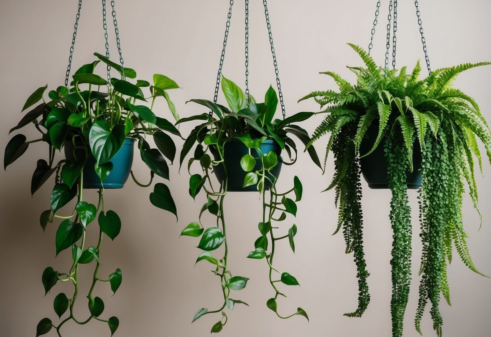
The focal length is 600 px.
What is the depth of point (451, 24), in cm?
218.3
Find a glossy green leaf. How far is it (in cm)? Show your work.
Location: (105, 140)
Endpoints: (100, 164), (108, 124)
Size in pixels = sqrt((108 - 100)**2 + (164 - 124)**2) = 41 px
True size ~ 10.2 cm
Distance from the camera = focal length * true size / size in pixels = 600 * 10.2 / 41 = 149.3 cm
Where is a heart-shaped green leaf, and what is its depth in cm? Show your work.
Location: (110, 223)
Endpoints: (103, 212), (115, 237)
Size in pixels = sqrt((115 - 103)**2 + (237 - 212)**2) = 28 px
True size ~ 7.8 cm
Distance from the camera = focal length * true size / size in pixels = 600 * 7.8 / 28 = 167.1 cm
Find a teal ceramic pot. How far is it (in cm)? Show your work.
Location: (235, 168)
Endpoints: (213, 170), (279, 157)
Size in pixels = sqrt((279 - 213)**2 + (170 - 157)**2) = 67 px
True size ~ 18.1 cm
Distance from the camera = focal length * true size / size in pixels = 600 * 18.1 / 67 = 162.1 cm
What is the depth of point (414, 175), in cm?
161.4
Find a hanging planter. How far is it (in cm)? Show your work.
Location: (380, 163)
Endpoints: (360, 150), (421, 181)
Size in pixels = sqrt((421 - 360)**2 + (181 - 150)**2) = 68 px
True size ~ 18.6 cm
Distance from the camera = focal length * true size / size in pixels = 600 * 18.6 / 68 = 164.1 cm
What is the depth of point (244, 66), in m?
2.143
